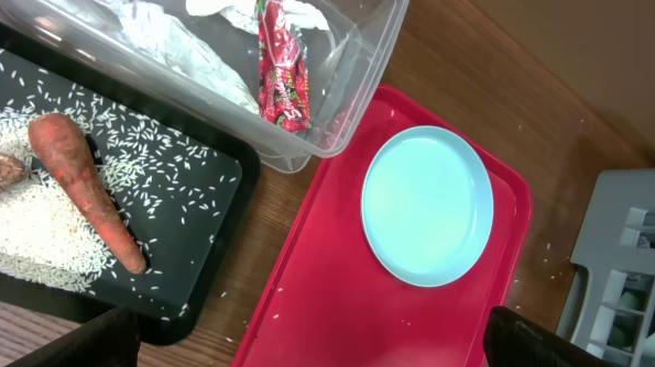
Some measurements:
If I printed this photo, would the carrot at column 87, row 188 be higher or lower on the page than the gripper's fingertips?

In the photo, the carrot at column 87, row 188 appears higher than the gripper's fingertips.

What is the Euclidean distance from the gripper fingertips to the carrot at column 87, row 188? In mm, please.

About 266 mm straight-line.

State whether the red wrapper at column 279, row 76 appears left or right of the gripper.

Looks like left.

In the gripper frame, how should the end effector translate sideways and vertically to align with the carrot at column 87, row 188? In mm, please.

Go 182 mm to the left and 46 mm down.

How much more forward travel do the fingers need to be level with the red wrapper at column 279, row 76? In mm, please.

Still 300 mm.

